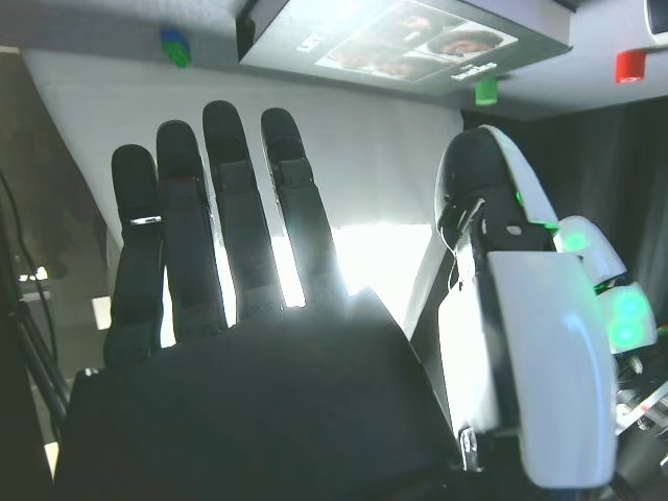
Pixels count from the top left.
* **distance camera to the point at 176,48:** 19 centimetres
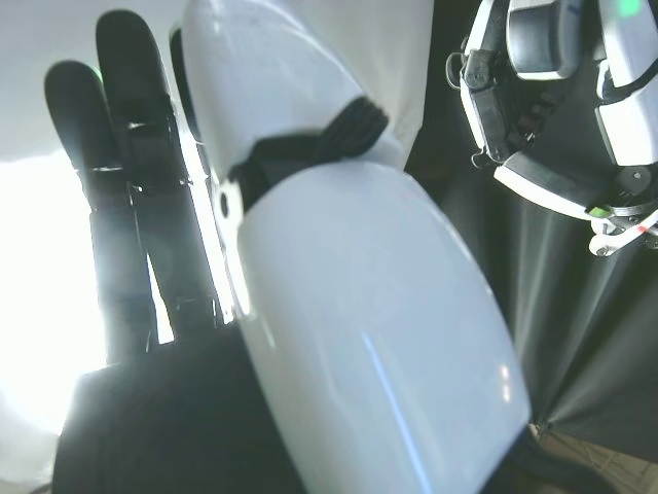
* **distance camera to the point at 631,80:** 14 centimetres
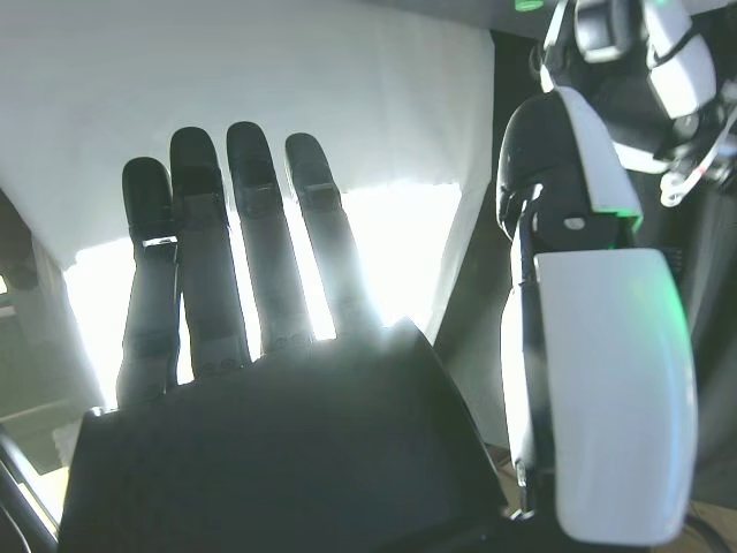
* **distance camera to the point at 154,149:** 35 centimetres
